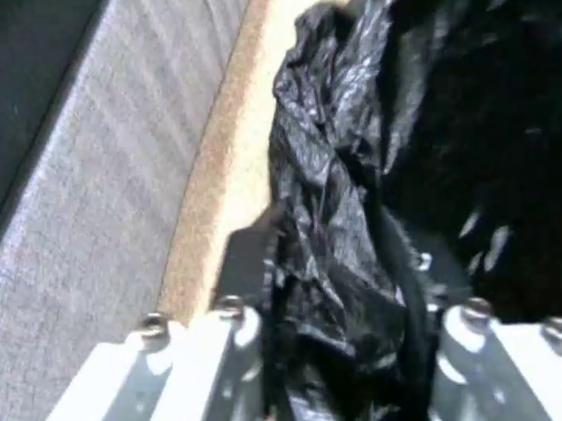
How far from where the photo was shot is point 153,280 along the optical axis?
1.413 feet

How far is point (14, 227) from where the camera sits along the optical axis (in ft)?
0.920

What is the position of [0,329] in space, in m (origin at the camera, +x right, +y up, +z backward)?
(-0.196, -0.063, -0.271)

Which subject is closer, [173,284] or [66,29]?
[66,29]

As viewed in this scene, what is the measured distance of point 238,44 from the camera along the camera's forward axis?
562mm

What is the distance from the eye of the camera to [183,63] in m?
0.477

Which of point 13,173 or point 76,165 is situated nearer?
point 13,173

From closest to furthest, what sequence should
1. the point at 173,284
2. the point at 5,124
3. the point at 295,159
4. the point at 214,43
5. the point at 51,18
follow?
the point at 295,159 → the point at 5,124 → the point at 51,18 → the point at 173,284 → the point at 214,43

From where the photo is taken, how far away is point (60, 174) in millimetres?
319

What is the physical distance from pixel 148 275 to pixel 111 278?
0.180 ft

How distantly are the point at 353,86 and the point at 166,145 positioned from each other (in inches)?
13.46

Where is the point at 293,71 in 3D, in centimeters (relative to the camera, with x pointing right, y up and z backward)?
(0.5, 4.3, -16.1)

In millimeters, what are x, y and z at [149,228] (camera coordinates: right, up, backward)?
(-144, -16, -426)

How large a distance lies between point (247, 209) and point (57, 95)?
0.211 metres

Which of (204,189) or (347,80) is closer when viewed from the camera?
(347,80)

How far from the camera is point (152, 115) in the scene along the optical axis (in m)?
0.429

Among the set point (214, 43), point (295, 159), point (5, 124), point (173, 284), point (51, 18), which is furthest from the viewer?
point (214, 43)

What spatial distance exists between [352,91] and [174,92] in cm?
35.7

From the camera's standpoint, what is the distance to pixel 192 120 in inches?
19.51

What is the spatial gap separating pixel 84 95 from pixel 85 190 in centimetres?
6.2

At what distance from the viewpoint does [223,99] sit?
53.2 cm

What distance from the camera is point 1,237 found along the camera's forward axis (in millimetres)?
272

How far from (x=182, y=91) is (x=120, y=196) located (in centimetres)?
14.0
